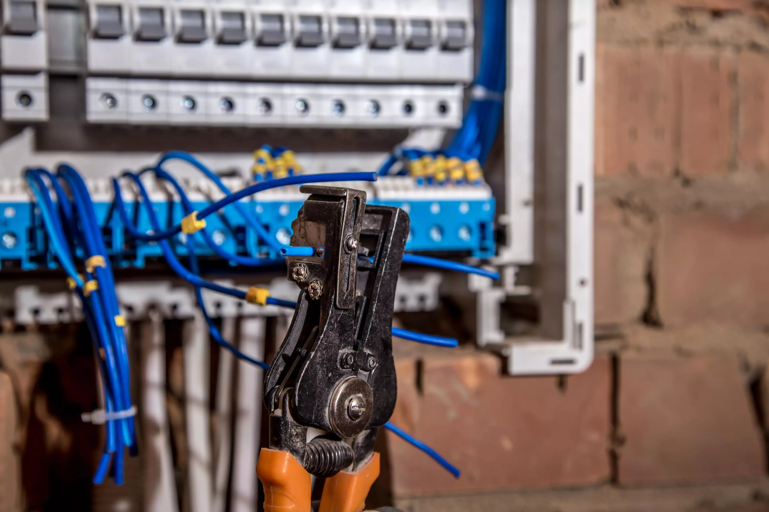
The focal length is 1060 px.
[request] What's the depth of the blue electrical wire near (92, 321) in this frame?
[reply] 19 inches.
[request] Between the red brick near (499, 427) and the blue electrical wire near (92, 321), how far is it?
[reply] 9 inches.
[request] What distance is the white cable tie near (107, 416) from the camera at?
[reply] 19 inches.
[request] How much farther into the scene does the red brick near (499, 427) lie than the coil spring on tool near (327, 457)?
[reply] 7 inches.
